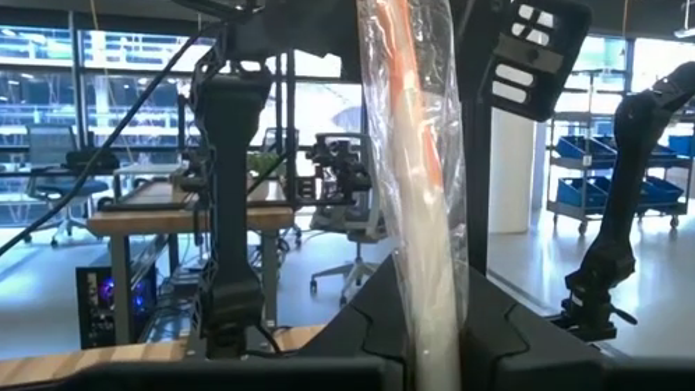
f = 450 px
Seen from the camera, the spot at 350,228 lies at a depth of 2.84 meters.
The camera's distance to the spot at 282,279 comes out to 3.25 meters.
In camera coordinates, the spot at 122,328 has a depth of 1.81 meters.
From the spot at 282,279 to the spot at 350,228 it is 0.74 meters.
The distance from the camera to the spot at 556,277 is 3.27 meters.
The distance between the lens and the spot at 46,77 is 4.19 meters.
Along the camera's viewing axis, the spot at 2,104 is 4.13 meters out.
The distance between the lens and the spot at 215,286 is 0.59 meters.
